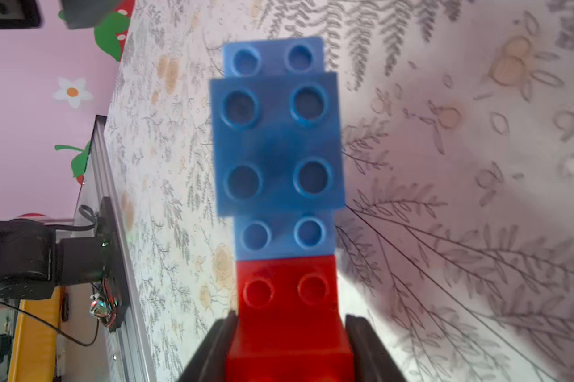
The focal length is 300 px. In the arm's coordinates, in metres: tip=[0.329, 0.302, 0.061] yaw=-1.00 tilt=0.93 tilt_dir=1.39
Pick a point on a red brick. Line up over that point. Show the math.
Red brick: pixel (290, 367)
Going straight down, the gripper lands at: (388, 302)
Error right in the image ≈ 0.014 m (measured parallel to the ground, though from here the point appears left of the landing spot)
Error up in the image ≈ 0.003 m
Image right, in the arm's axes = (cos(yaw), sin(yaw)) = (cos(-1.00), sin(-1.00)) = (0.540, -0.841)
Image up, in the arm's axes = (-sin(yaw), cos(yaw)) = (0.841, 0.540)
Move = error right · image right + error up · image up = 0.014 · (0.540, -0.841) + 0.003 · (0.841, 0.540) = (0.010, -0.010) m
Target = tip + move = (0.329, 0.302) + (0.010, -0.010) = (0.339, 0.292) m
Distance to move = √(0.010² + (-0.010)²) = 0.014 m
Lined up already (within 0.02 m)? 0.014 < 0.02, so yes
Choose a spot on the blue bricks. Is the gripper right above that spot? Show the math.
Blue bricks: pixel (279, 142)
Going straight down, the gripper lands at: (388, 302)
Error right in the image ≈ 0.008 m (measured parallel to the ground, though from here the point appears left of the landing spot)
Error up in the image ≈ 0.055 m
Image right, in the arm's axes = (cos(yaw), sin(yaw)) = (cos(-1.00), sin(-1.00)) = (0.540, -0.841)
Image up, in the arm's axes = (-sin(yaw), cos(yaw)) = (0.841, 0.540)
Move = error right · image right + error up · image up = 0.008 · (0.540, -0.841) + 0.055 · (0.841, 0.540) = (0.051, 0.023) m
Target = tip + move = (0.329, 0.302) + (0.051, 0.023) = (0.380, 0.325) m
Distance to move = √(0.051² + 0.023²) = 0.056 m
Lined up (within 0.02 m)? 0.056 ≥ 0.02, so no
